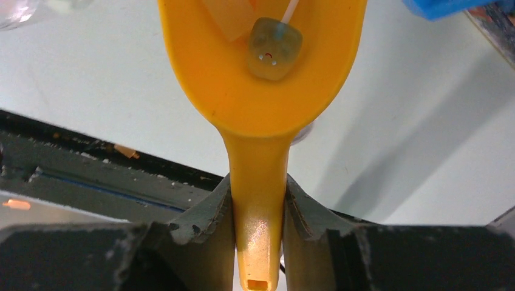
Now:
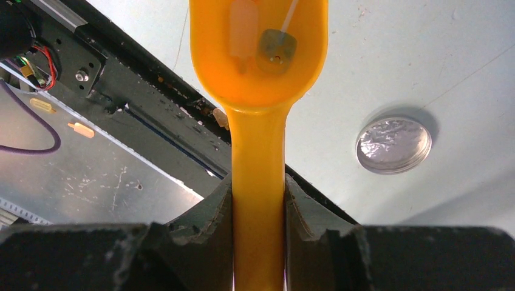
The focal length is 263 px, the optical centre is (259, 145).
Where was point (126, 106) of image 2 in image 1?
[38, 170]
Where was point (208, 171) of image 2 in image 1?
[140, 202]
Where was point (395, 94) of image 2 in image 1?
hidden
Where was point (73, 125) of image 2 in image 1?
[7, 203]
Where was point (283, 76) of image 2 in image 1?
moved
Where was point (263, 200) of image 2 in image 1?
moved
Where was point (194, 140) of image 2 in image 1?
[111, 178]
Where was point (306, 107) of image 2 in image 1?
[180, 110]
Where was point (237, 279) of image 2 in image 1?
moved
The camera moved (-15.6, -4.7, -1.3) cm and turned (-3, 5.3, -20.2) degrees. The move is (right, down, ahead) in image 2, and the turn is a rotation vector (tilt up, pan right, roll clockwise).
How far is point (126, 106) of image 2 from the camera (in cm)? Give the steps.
Same point in image 1: (38, 170)
Lens distortion: small
Corrected for the turn = (38, 170) rotated by (3, -5.3, 20.2) degrees = (0, 69)
Disparity in x = 0 - 126 = -126 px
Pixels from centre = 0 - 259 = -259 px
Depth = (focal length * move right - pixels from centre * move ahead) / disparity = (263 * (-15.6) - (-259) * (-1.3)) / (-126) = (-4102.8 - 336.7) / (-126) = -4439.5 / (-126) = 35.2 cm
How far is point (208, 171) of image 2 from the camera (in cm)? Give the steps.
Same point in image 1: (140, 202)
Lens distortion: small
Corrected for the turn = (140, 202) rotated by (3, -5.3, 20.2) degrees = (100, 140)
Disparity in x = 100 - 208 = -108 px
Pixels from centre = 100 - 259 = -159 px
Depth = (focal length * move right - pixels from centre * move ahead) / disparity = (263 * (-15.6) - (-159) * (-1.3)) / (-108) = (-4102.8 - 206.7) / (-108) = -4309.5 / (-108) = 39.9 cm
